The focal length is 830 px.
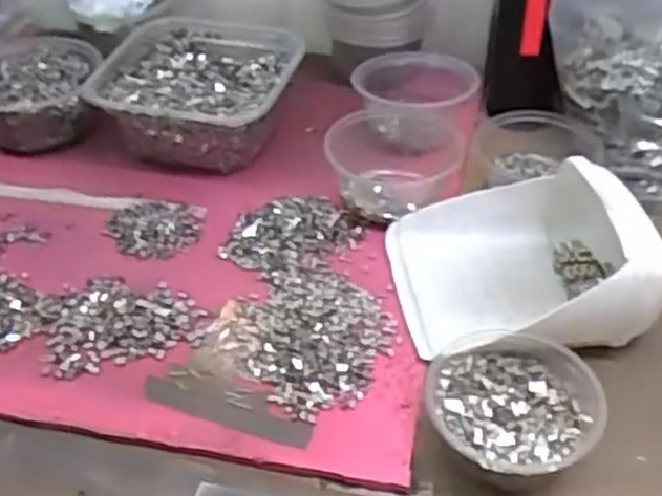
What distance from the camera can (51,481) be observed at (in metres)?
0.53

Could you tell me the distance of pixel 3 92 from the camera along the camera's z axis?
750 mm

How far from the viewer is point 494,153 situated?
781 millimetres

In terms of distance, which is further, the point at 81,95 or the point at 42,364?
the point at 81,95

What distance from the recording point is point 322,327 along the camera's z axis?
60.3 centimetres

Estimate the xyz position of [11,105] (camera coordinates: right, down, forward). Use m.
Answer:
(-0.288, -0.128, 0.745)

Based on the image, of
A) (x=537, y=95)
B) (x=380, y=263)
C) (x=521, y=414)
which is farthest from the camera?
(x=537, y=95)

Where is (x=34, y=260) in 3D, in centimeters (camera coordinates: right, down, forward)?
(-24.0, 1.0, 67.0)

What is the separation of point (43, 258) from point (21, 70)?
20.4 centimetres

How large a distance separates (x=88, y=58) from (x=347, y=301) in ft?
1.25

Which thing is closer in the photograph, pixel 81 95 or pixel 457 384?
pixel 457 384

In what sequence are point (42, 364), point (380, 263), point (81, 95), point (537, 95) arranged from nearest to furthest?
point (42, 364) → point (380, 263) → point (81, 95) → point (537, 95)

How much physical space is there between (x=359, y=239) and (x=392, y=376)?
14.4 cm

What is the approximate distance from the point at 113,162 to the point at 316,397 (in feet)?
1.09

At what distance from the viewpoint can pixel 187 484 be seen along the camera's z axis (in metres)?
0.53

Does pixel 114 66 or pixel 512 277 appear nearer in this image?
pixel 512 277

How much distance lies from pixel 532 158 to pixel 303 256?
0.23 metres

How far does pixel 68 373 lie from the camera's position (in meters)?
0.58

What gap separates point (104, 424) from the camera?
0.56 m

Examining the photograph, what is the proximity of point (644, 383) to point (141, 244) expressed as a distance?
1.301 feet

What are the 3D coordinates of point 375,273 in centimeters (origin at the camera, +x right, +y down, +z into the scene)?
(3.5, 2.0, 65.6)

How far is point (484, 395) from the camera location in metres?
0.54

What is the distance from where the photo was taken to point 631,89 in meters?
0.67
